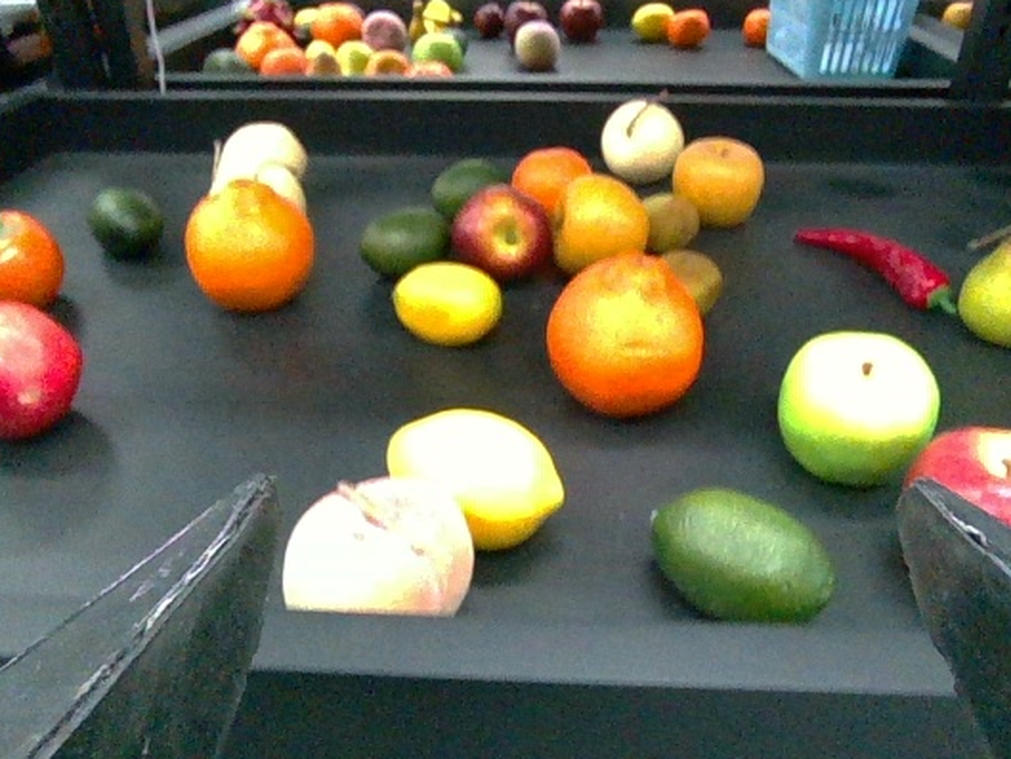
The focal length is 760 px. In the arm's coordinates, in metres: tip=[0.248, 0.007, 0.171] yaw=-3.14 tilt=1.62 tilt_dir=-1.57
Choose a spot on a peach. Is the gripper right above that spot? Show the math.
Peach: pixel (381, 551)
Where the gripper would land: below the picture
Error right in the picture: about -0.069 m
Error up in the picture: about 0.154 m
Picture right, in the arm's axes = (cos(yaw), sin(yaw)) = (cos(-3.14), sin(-3.14)) = (-1.000, -0.002)
Picture up, in the arm's axes = (-sin(yaw), cos(yaw)) = (0.002, -1.000)
Move = error right * picture right + error up * picture up = -0.069 * (-1.000, -0.002) + 0.154 * (0.002, -1.000) = (0.069, -0.154) m
Target = tip + move = (0.248, 0.007) + (0.069, -0.154) = (0.317, -0.147) m
Length of the move = sqrt(0.069^2 + (-0.154)^2) = 0.169 m
Lined up (within 0.02 m)? 0.169 >= 0.02, so no
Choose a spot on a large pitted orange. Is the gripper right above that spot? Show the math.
Large pitted orange: pixel (623, 335)
Where the gripper would land: below the picture
Error right in the picture: about 0.048 m
Error up in the picture: about 0.328 m
Picture right, in the arm's axes = (cos(yaw), sin(yaw)) = (cos(-3.14), sin(-3.14)) = (-1.000, -0.002)
Picture up, in the arm's axes = (-sin(yaw), cos(yaw)) = (0.002, -1.000)
Move = error right * picture right + error up * picture up = 0.048 * (-1.000, -0.002) + 0.328 * (0.002, -1.000) = (-0.047, -0.328) m
Target = tip + move = (0.248, 0.007) + (-0.047, -0.328) = (0.201, -0.321) m
Length of the move = sqrt((-0.047)^2 + (-0.328)^2) = 0.331 m
Lined up (within 0.02 m)? 0.331 >= 0.02, so no
